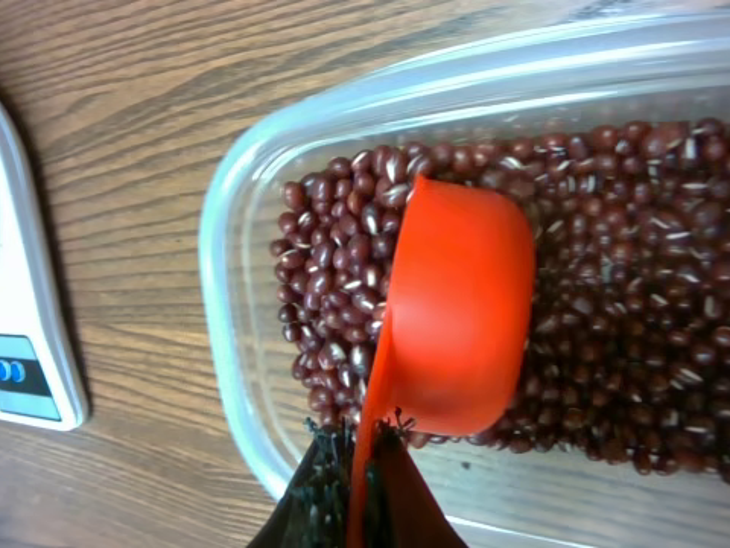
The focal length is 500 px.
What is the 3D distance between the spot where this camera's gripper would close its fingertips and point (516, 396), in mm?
66

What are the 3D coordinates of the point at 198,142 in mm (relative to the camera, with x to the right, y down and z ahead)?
(-74, -59, 220)

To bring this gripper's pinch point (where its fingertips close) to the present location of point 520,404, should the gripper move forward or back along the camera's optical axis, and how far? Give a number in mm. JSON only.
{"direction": "forward", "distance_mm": 49}

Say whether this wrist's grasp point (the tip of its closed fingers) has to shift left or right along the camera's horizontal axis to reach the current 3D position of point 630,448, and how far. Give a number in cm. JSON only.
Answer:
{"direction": "right", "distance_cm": 7.1}

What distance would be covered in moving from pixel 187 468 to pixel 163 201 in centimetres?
14.2

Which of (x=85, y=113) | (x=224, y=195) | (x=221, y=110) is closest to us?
(x=224, y=195)

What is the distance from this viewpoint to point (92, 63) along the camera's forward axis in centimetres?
23.8

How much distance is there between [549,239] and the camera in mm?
135

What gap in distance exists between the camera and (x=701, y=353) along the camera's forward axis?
124mm

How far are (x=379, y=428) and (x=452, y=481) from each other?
127mm

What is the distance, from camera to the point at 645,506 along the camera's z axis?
16.7 centimetres

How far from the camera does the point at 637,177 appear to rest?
123 millimetres

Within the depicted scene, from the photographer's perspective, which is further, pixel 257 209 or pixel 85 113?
pixel 85 113

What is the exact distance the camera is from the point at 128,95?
0.761 feet

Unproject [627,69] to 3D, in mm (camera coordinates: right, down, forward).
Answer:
(77, -60, 143)

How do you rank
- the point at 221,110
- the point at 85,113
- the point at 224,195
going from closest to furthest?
the point at 224,195, the point at 221,110, the point at 85,113

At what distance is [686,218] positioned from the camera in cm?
11.9

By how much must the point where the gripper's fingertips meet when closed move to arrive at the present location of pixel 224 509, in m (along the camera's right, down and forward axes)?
(-0.075, 0.090, 0.166)

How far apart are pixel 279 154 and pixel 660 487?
16.3cm

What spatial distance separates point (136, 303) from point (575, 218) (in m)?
0.220

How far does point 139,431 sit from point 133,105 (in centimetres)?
17.5

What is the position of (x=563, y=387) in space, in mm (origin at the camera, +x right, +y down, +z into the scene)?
(57, 33, 142)

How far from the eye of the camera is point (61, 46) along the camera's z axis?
0.805ft

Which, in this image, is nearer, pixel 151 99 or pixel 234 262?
pixel 234 262

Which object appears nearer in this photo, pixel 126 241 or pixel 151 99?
pixel 151 99

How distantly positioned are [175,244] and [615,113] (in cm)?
19.3

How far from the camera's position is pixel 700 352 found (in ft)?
0.407
